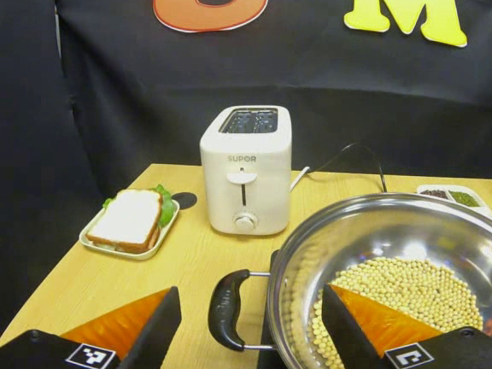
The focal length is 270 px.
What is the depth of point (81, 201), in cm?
60.9
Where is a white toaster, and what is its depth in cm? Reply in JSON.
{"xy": [246, 137], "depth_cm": 34.1}
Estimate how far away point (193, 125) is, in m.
0.626
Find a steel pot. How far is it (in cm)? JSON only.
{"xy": [401, 225], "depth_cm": 29.0}
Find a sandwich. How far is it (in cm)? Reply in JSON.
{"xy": [125, 230], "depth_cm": 33.9}
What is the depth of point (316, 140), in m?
0.644
